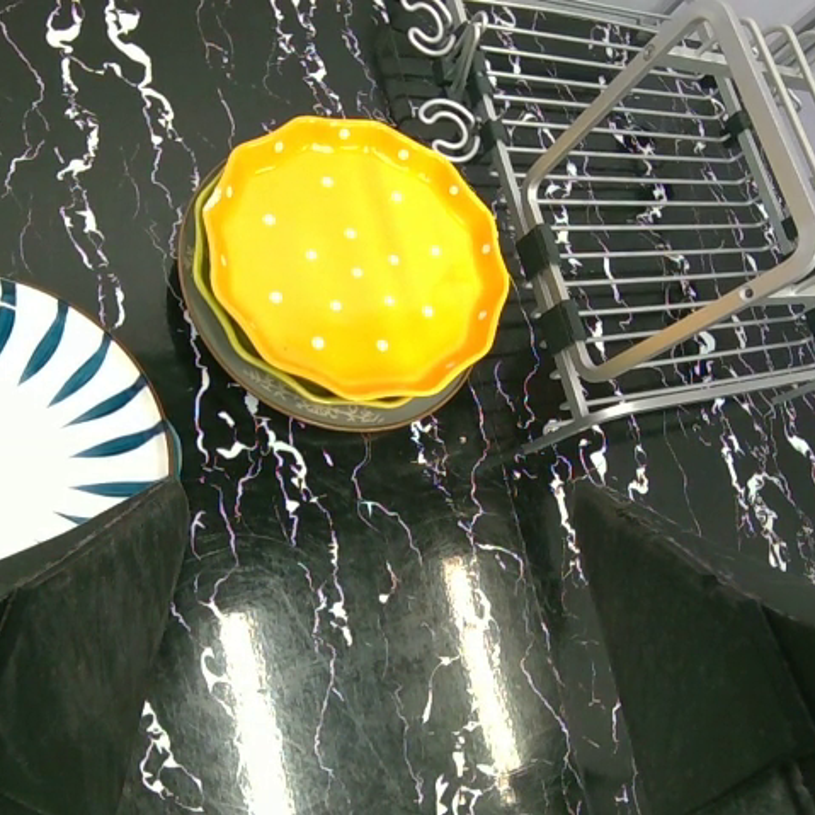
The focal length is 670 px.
With 41 cm more along my pointing direction, would I still be short of the dark grey plate at (341,417)? True or false?
Answer:
false
What's the along-axis gap between the gripper tips and the striped plate at (4,421)?
Answer:
The striped plate at (4,421): 12.5 cm.
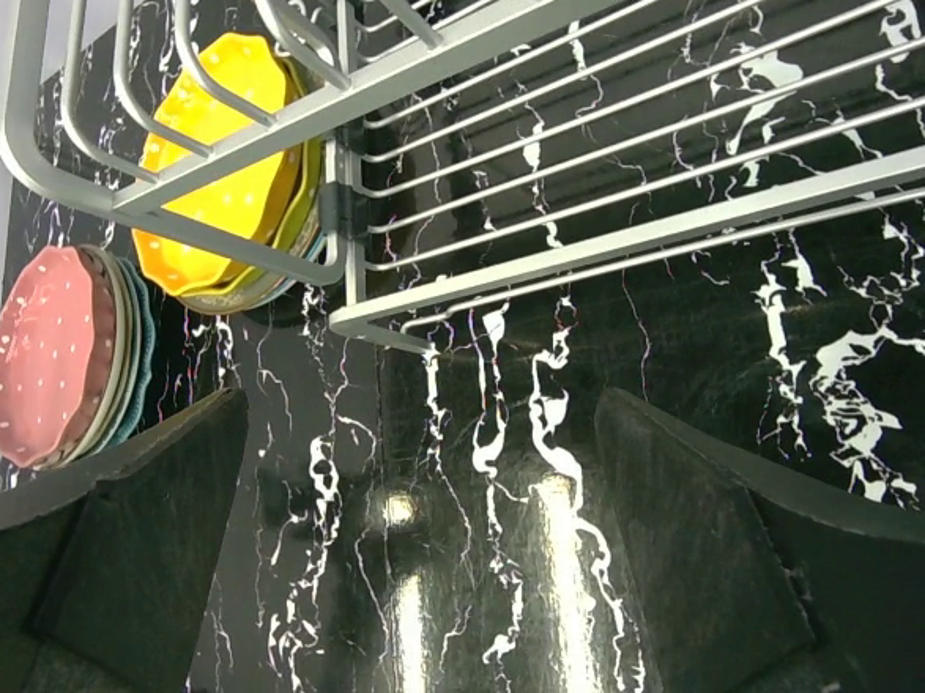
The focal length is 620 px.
With 9 cm more along my pointing direction, would I still be short of the dish rack at (549,7)? True or false?
Answer:
false
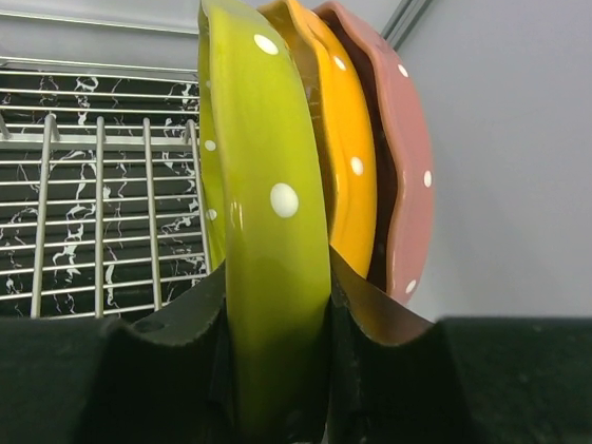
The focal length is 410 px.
With 2.2 cm more along my pointing direction, would I still be short of the orange plate at (342,127)? True or false?
Answer:
true
